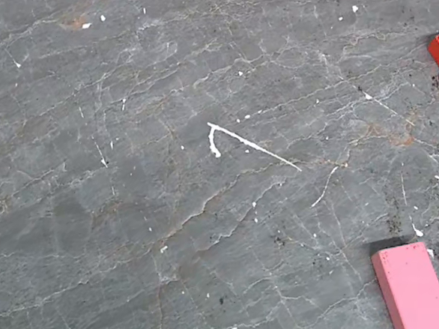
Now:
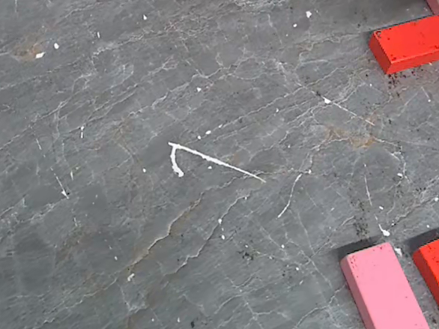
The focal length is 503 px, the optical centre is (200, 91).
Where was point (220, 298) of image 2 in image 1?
[250, 279]
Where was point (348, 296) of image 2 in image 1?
[377, 290]
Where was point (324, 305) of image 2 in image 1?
[352, 296]
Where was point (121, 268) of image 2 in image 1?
[155, 240]
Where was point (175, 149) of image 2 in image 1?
[214, 130]
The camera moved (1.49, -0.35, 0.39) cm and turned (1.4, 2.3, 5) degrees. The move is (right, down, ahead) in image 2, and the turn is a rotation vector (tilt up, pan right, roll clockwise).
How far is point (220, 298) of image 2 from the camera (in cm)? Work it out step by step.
Match in image 1: (250, 279)
Lens distortion: small, but non-square pixels can throw off triangulation
Depth ~ 28.6 cm
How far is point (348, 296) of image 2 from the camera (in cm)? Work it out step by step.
Match in image 1: (377, 290)
Lens distortion: small, but non-square pixels can throw off triangulation
Depth ~ 28.5 cm
